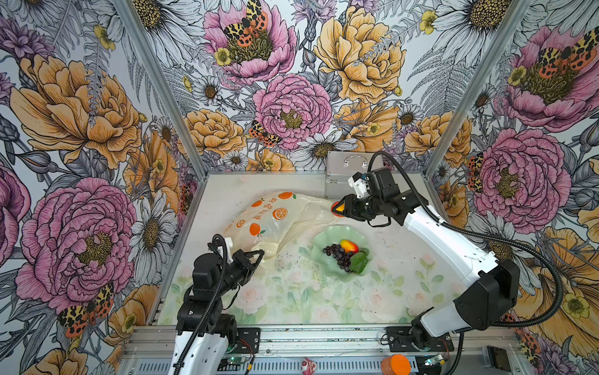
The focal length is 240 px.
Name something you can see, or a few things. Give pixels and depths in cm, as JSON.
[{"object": "green leaf grape bunch", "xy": [354, 262], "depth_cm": 84.8}, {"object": "black device on rail", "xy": [494, 357], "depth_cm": 70.5}]
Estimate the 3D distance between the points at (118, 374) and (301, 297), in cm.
58.4
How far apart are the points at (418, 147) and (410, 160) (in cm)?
9.3
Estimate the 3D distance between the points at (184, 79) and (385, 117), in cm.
83.8
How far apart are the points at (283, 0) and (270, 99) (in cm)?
33.1
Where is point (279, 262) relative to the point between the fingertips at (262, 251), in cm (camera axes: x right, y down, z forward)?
3.5, 8.4, 17.9
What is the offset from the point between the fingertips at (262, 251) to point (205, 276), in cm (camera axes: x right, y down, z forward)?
-8.9, 0.5, -21.2
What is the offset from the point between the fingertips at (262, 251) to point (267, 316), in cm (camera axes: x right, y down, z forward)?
0.7, 23.0, 5.2
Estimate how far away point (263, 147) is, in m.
1.167
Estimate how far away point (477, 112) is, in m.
0.942
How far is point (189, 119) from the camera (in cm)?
104.9
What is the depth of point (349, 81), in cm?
93.4
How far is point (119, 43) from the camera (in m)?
0.721
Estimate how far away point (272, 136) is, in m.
1.120
